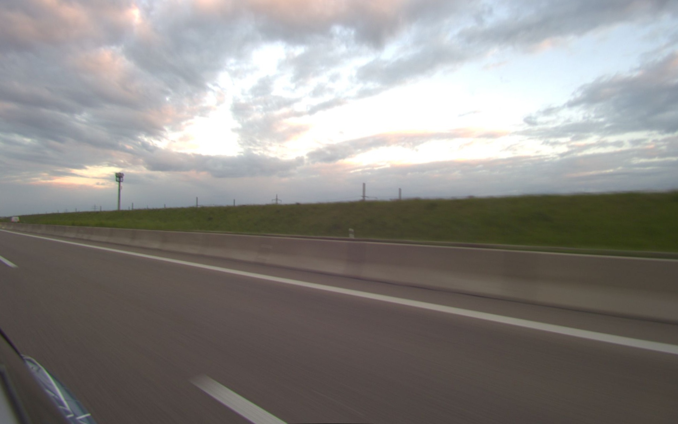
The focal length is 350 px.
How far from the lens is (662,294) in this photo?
15.5 ft

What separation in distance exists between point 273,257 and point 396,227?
23782 millimetres

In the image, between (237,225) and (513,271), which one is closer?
(513,271)

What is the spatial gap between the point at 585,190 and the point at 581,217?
14.2 ft

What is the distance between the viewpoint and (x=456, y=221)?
97.9ft

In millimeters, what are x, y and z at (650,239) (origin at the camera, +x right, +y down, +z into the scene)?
(18597, 1626, 20709)

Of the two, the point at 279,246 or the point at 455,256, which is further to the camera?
the point at 279,246

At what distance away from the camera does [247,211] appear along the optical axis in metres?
54.6

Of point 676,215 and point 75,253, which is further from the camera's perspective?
point 676,215

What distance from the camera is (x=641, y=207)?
23.3 m

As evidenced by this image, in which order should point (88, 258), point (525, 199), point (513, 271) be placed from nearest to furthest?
1. point (513, 271)
2. point (88, 258)
3. point (525, 199)

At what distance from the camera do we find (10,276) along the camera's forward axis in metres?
8.96

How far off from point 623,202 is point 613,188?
2707 millimetres

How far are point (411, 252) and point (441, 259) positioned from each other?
675 mm

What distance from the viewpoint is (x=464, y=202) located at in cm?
3225

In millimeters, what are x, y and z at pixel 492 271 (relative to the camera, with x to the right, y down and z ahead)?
(2767, 1023, 6158)

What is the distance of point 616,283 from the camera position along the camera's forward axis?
16.6 feet

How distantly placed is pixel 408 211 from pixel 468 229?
25.0 ft

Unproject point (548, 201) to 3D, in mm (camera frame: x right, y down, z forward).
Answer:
(16847, -737, 27684)

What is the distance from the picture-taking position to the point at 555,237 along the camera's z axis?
2375 centimetres

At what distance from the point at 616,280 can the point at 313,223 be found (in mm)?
36459

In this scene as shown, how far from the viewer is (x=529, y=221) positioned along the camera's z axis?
26.3 meters

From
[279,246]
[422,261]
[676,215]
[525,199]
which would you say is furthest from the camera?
[525,199]
